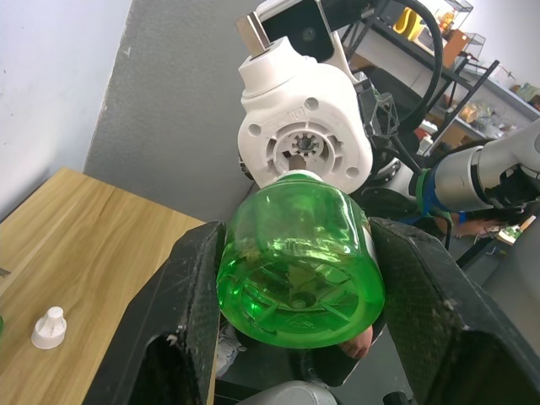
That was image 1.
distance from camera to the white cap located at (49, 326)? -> Around 308 mm.
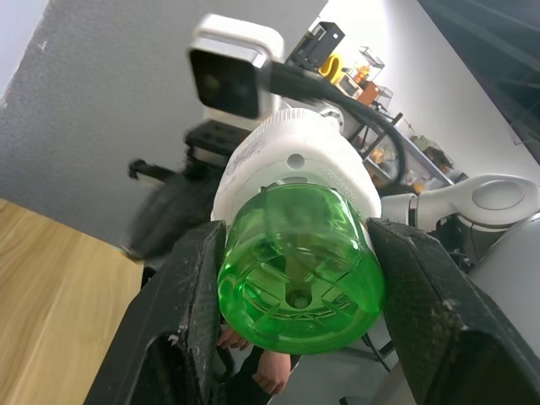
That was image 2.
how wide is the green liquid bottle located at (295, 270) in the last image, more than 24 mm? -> Yes.
